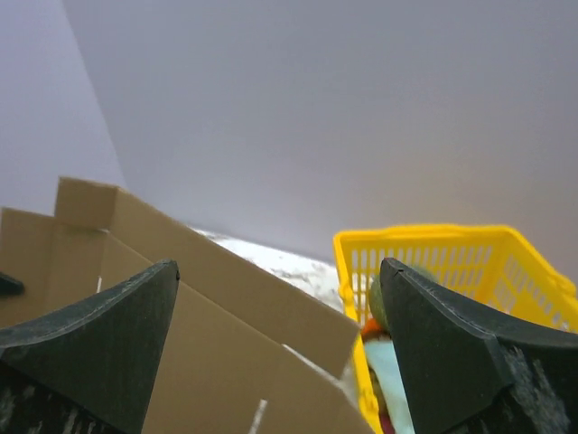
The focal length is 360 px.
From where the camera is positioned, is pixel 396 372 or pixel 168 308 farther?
pixel 396 372

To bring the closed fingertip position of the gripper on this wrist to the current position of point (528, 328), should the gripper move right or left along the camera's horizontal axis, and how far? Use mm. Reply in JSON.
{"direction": "right", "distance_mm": 56}

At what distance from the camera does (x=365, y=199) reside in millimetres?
764

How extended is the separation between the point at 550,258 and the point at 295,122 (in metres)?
0.56

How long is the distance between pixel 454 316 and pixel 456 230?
0.57 m

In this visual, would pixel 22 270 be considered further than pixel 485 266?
No

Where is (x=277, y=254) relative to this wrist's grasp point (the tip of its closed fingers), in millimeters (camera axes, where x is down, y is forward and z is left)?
(74, 785, 30)

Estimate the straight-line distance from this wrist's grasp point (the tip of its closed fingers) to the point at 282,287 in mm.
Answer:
179

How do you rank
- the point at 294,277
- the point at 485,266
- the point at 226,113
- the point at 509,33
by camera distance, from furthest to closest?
the point at 294,277, the point at 226,113, the point at 485,266, the point at 509,33

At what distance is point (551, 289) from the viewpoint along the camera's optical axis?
50.8cm

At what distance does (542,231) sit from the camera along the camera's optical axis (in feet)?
2.11

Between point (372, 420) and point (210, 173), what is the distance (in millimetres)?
703

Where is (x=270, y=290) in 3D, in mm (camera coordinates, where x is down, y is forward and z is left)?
(66, 327, 19)

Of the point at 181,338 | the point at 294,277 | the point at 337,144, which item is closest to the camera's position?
the point at 181,338

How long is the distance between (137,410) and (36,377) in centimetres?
5.2

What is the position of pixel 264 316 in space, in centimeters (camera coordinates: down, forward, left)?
(9.1, 33.2, 2.5)

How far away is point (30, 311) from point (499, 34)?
745 millimetres

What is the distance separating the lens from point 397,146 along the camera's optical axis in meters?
0.67

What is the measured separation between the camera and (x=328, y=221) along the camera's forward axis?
0.84 metres

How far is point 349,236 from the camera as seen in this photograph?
596 mm

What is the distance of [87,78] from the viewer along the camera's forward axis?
2.890ft

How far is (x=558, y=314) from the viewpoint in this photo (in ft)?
1.63

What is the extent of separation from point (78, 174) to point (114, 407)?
97.4 cm

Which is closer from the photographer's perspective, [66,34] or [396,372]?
[396,372]

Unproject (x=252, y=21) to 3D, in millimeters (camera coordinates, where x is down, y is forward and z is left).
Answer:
(-365, 650, 72)

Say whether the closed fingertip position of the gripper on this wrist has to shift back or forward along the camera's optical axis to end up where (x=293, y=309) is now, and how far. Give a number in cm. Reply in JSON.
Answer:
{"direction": "forward", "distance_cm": 17.1}

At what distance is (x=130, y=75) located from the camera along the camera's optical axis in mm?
838
